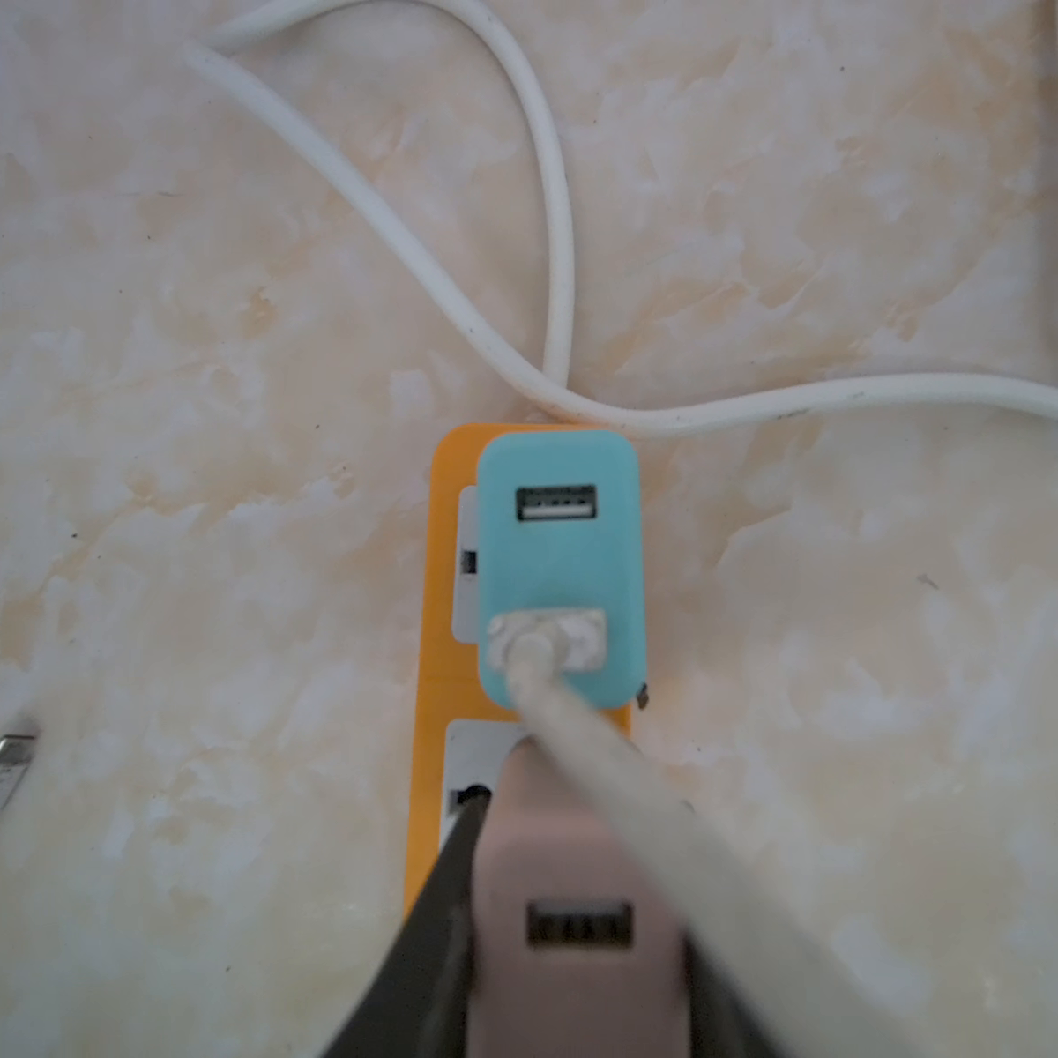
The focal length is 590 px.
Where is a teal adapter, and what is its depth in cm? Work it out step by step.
Pixel: (555, 479)
Edges: (476, 573), (642, 567)
Span in the image = √((642 − 476)² + (573 − 567)²) = 166 px
Actual span ≈ 2.8 cm
Depth = focal length × actual span ÷ span in the image = 590 × 2.8 ÷ 166 = 10.0 cm
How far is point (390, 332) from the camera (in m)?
0.176
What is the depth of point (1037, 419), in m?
0.159
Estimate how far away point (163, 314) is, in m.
0.183
